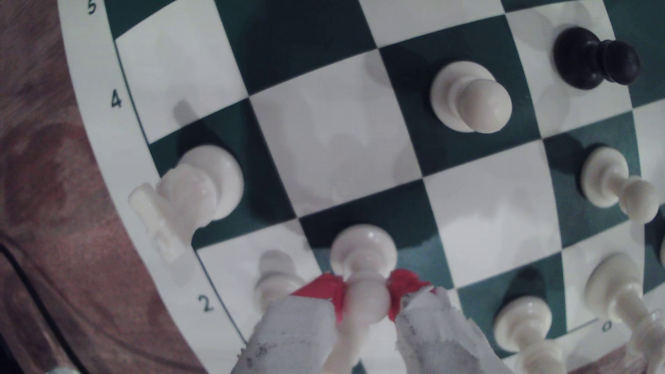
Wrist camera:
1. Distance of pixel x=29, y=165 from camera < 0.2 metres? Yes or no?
yes
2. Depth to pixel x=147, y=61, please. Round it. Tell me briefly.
Roughly 0.11 metres from the viewpoint.
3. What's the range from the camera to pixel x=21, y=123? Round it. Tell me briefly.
0.12 metres from the camera.
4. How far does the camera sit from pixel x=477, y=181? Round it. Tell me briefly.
0.12 metres, roughly.
